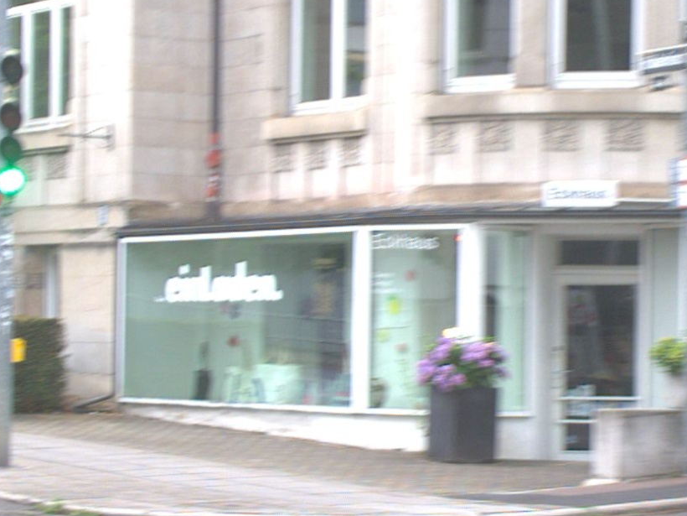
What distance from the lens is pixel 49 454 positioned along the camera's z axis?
2730 cm

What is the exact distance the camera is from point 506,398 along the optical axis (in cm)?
2680

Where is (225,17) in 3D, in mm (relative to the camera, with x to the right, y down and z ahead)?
(-1360, -2747, 33133)

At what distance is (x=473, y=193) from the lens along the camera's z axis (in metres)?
28.6

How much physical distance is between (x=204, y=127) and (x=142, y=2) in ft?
5.24

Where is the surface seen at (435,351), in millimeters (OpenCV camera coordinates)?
(920, 928, 28683)

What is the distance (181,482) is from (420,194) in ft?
21.4

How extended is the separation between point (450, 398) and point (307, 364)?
501 centimetres

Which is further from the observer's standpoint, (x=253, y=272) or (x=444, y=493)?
(x=253, y=272)

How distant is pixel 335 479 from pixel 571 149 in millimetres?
4601

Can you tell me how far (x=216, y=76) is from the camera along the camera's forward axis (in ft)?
108

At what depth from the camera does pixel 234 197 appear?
33051 millimetres

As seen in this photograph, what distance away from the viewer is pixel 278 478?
82.8 feet

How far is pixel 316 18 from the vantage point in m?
32.3

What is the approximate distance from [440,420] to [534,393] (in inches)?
37.2

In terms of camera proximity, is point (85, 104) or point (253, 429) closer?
point (253, 429)

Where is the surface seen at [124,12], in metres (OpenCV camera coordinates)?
(-2.54, -2.83, 33.39)

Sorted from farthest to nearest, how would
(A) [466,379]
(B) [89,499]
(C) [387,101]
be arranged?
(C) [387,101] → (A) [466,379] → (B) [89,499]

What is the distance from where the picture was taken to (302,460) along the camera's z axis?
27588 millimetres

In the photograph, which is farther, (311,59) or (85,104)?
(85,104)

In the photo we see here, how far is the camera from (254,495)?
23636 millimetres

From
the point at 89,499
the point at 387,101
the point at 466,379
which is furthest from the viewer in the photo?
the point at 387,101

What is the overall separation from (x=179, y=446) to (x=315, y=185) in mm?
4193
